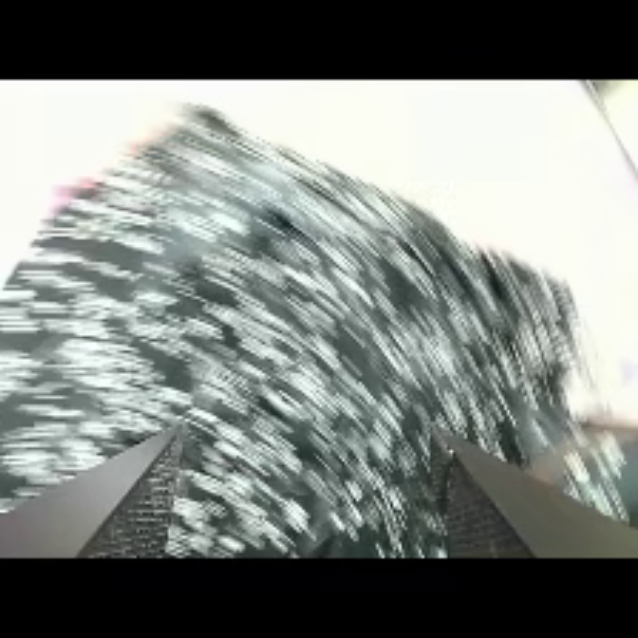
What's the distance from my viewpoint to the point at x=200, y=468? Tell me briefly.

Estimated at 370 mm.

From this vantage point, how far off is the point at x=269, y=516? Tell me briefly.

383 mm, roughly.

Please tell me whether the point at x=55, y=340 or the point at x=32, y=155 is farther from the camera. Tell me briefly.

The point at x=32, y=155.

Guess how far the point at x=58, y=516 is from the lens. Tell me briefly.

114 mm from the camera.

